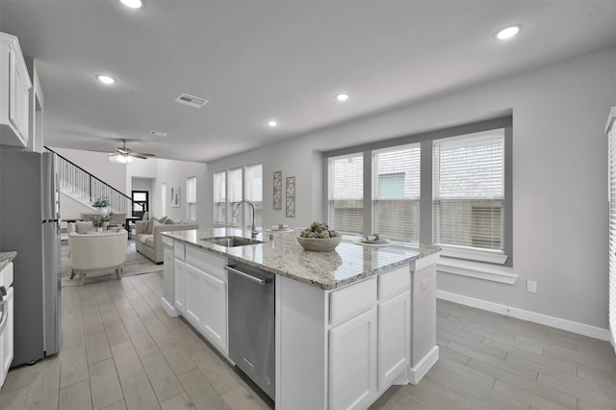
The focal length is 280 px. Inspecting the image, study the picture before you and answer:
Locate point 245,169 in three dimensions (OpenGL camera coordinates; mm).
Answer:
(-1556, 881, -7074)

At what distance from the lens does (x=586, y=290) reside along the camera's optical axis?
2.57 meters

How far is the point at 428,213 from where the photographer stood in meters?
3.89

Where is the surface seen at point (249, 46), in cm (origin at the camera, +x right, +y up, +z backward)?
(-50, 135, -241)

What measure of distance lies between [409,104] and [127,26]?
10.3 feet

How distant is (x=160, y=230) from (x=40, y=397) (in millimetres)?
3991

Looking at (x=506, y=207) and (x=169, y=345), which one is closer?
(x=169, y=345)

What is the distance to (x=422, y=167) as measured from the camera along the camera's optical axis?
13.0 feet

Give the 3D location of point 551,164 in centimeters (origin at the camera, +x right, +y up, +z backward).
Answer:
(237, 40, -274)

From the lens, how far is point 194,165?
9359 mm

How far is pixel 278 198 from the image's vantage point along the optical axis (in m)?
6.03

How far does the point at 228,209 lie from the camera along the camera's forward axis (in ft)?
25.4

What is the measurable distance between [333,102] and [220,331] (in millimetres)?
2964

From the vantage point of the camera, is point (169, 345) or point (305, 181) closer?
point (169, 345)

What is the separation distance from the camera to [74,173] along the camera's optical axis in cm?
980

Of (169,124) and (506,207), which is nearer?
(506,207)

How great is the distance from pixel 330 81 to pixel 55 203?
2.74 metres

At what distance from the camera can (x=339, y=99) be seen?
3.61 m

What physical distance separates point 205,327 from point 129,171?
11973mm

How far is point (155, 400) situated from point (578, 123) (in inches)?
159

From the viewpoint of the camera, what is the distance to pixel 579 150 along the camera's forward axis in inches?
102

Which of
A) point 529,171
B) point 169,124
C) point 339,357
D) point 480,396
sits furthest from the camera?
point 169,124

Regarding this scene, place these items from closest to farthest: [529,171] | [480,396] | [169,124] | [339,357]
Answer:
[339,357]
[480,396]
[529,171]
[169,124]
